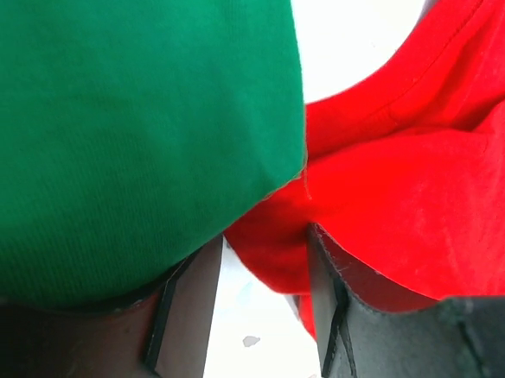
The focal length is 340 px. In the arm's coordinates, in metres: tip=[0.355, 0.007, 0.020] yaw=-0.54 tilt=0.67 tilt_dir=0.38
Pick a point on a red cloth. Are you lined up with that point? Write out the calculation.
Red cloth: pixel (426, 179)
Where the gripper would land, going straight down: (262, 229)
Offset right in the picture: about 0.093 m
Offset up in the picture: about 0.010 m
Picture right, in the arm's axes = (cos(yaw), sin(yaw)) = (cos(-0.54), sin(-0.54)) = (0.858, -0.514)
Picture up, in the arm's axes = (-sin(yaw), cos(yaw)) = (0.514, 0.858)
Move = offset right * picture right + offset up * picture up = 0.093 * (0.858, -0.514) + 0.010 * (0.514, 0.858) = (0.085, -0.039) m
Target = tip + move = (0.355, 0.007) + (0.085, -0.039) = (0.440, -0.032) m
Length of the move = sqrt(0.085^2 + (-0.039)^2) = 0.094 m
Lined up (within 0.02 m)? 0.094 >= 0.02, so no
